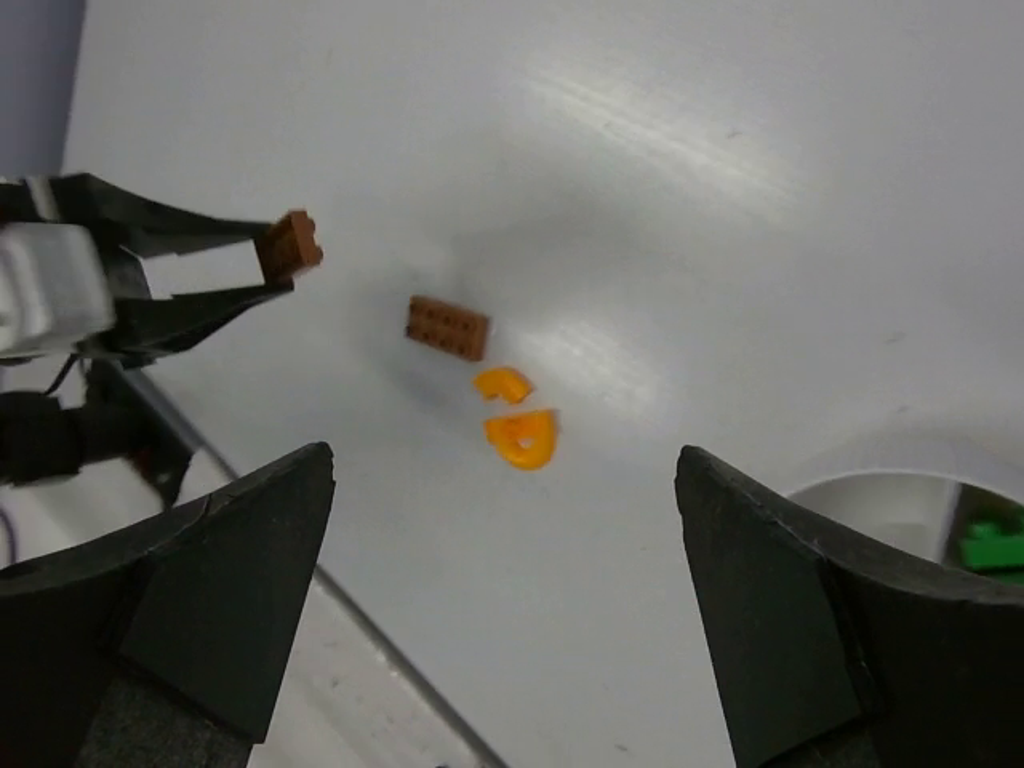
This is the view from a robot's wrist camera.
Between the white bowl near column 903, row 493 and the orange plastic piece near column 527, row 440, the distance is 21.8 centimeters.
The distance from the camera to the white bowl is 29.2 centimeters.
